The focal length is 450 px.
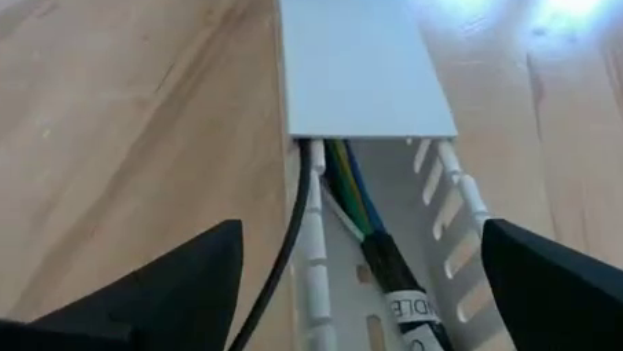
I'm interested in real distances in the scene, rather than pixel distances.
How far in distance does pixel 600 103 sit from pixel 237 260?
0.693 feet

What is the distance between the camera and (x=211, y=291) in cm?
8.1

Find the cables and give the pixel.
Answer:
[341, 190]

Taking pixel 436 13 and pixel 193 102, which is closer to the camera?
pixel 193 102

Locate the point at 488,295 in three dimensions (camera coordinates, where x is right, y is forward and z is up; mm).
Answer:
(35, 89, -24)

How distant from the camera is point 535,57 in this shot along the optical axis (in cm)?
24.1

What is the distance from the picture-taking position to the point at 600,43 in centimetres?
25.6

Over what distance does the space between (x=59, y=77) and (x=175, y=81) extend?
0.052 metres

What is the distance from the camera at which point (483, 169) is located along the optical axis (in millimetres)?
192

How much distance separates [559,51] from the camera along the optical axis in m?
0.246

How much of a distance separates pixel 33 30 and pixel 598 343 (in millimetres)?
253

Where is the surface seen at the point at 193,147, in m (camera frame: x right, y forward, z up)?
(-0.049, 0.185, 0.011)

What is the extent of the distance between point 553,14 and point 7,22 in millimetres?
305

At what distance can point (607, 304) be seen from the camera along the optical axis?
0.064 metres

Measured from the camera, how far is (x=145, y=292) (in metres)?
0.067

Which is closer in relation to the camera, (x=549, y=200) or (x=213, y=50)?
(x=549, y=200)

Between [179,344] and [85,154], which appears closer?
[179,344]

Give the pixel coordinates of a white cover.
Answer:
(350, 22)

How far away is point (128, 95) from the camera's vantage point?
198 mm
